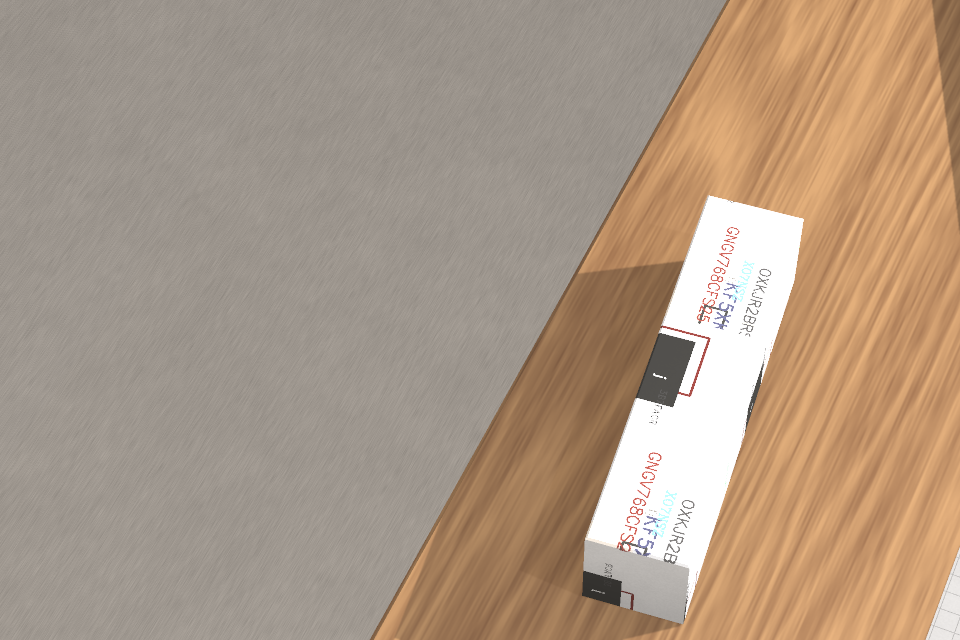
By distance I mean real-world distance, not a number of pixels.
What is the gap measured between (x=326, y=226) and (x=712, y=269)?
127.9 centimetres

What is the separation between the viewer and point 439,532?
0.99m

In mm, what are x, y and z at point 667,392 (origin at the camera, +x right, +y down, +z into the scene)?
(73, 28, 974)

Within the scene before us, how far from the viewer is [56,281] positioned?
2232 mm

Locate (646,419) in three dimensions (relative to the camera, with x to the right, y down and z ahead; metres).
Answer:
(0.064, 0.038, 0.967)

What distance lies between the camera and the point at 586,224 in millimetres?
2265

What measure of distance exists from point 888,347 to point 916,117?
128 millimetres

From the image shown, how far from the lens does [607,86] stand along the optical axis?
2.36m

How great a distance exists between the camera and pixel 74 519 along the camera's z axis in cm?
208.5

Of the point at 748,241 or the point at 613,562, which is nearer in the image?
the point at 613,562

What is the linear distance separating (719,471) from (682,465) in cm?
1.4

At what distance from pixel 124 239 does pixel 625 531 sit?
54.42 inches

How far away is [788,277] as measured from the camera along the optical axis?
1.03m

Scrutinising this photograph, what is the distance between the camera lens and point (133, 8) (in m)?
2.43

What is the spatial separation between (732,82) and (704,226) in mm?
126

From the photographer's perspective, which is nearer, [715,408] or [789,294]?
[715,408]

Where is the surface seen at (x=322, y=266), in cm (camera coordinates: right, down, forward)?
(-14.0, -4.8, 223.9)

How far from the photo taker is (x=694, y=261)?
39.84 inches

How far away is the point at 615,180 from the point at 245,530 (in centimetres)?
48.9

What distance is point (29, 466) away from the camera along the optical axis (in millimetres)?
2116
